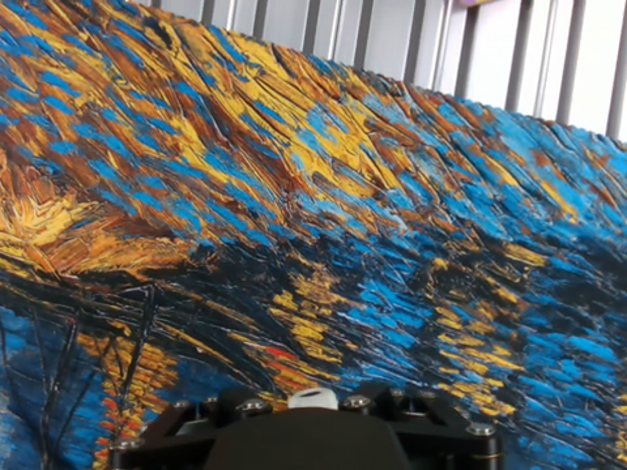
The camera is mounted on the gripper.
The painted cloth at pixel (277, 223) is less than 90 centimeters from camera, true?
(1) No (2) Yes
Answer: 2
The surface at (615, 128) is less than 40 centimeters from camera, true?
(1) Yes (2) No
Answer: 2
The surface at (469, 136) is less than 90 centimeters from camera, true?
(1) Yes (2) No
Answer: 1
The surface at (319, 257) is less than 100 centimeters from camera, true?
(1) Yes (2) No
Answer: 1
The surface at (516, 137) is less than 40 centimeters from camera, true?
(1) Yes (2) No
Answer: 2
